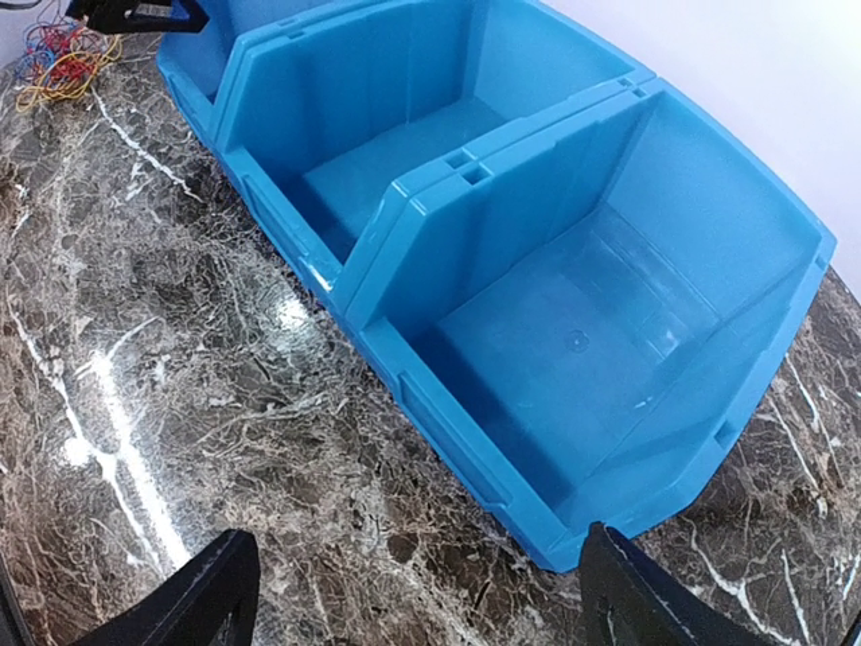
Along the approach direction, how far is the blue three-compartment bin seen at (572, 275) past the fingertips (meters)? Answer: 0.217 meters or so.
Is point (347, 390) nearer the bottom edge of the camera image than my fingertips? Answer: No.
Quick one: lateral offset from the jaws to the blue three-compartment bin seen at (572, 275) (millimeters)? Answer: Probably 101 millimeters right.
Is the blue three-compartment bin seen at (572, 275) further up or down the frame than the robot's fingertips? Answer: In the frame, the blue three-compartment bin seen at (572, 275) appears further up.
